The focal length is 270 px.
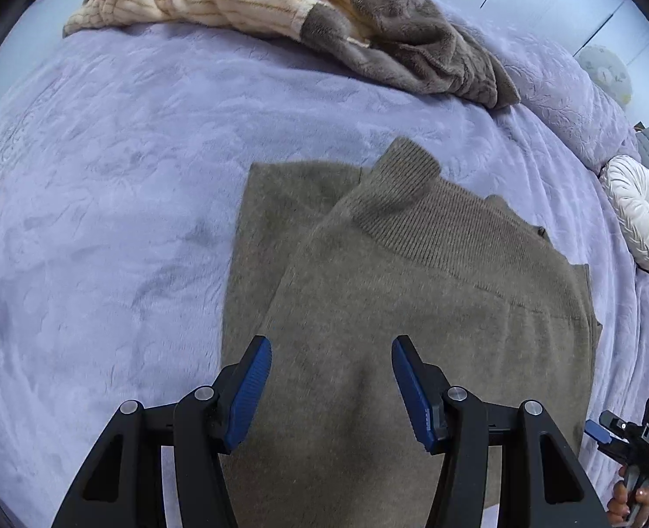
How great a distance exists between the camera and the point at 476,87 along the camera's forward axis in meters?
0.282

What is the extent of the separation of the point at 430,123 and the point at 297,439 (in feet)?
1.035

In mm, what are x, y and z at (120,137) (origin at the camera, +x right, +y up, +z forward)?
(-178, 112, 167)

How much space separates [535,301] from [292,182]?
0.253 meters

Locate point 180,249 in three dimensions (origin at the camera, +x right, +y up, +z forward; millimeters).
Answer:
(-95, 10, 159)

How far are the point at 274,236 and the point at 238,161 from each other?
0.068 m

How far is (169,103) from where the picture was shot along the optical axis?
187 mm

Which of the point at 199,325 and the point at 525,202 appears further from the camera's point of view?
the point at 525,202

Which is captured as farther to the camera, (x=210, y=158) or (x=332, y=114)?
(x=332, y=114)

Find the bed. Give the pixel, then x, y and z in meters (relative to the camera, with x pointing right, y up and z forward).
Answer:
[111, 192], at (-0.163, 0.056, 0.154)

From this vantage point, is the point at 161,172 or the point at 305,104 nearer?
the point at 161,172

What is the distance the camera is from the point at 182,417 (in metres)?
0.061

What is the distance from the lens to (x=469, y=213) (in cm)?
20.4

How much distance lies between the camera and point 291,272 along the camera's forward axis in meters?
0.166

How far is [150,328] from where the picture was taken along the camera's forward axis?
5.59 inches

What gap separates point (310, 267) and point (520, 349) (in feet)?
0.663

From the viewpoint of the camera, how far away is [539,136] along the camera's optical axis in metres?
0.331

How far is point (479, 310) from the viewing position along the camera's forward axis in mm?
188
